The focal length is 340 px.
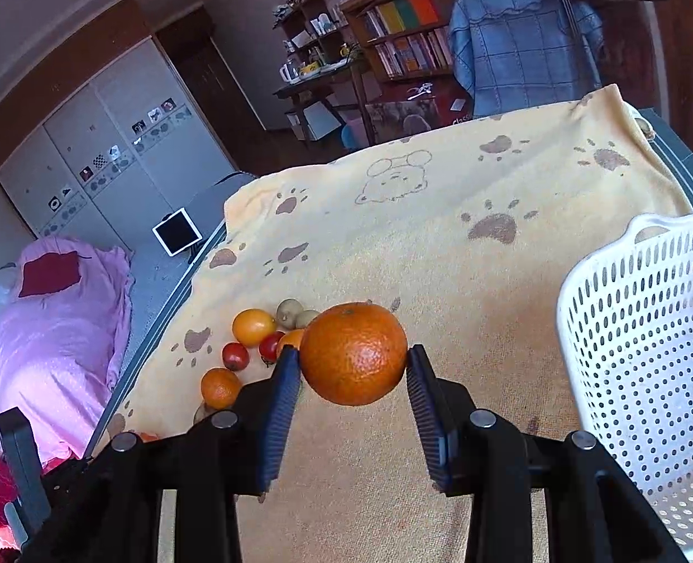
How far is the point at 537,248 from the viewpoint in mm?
253

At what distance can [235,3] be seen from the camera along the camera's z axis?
113.07 inches

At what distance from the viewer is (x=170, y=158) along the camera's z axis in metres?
3.180

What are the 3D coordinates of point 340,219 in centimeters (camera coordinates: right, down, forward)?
(-0.7, -7.7, 42.4)

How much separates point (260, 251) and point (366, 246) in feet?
0.609

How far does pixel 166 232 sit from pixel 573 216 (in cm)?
156.7

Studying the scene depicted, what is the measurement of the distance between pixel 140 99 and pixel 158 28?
1.814 metres

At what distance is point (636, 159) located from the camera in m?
0.255

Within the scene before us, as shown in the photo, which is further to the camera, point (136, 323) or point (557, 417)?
point (136, 323)

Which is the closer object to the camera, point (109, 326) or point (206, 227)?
point (109, 326)

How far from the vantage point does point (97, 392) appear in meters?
0.980

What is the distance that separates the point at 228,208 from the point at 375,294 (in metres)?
0.383

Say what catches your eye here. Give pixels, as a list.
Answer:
- white perforated basket (689, 378)

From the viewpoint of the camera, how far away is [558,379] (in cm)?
18.3

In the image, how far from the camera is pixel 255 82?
4085 millimetres

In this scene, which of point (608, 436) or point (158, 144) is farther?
point (158, 144)

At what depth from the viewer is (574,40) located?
698mm

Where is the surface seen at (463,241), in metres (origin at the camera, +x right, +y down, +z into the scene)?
(0.106, -0.036, 0.298)
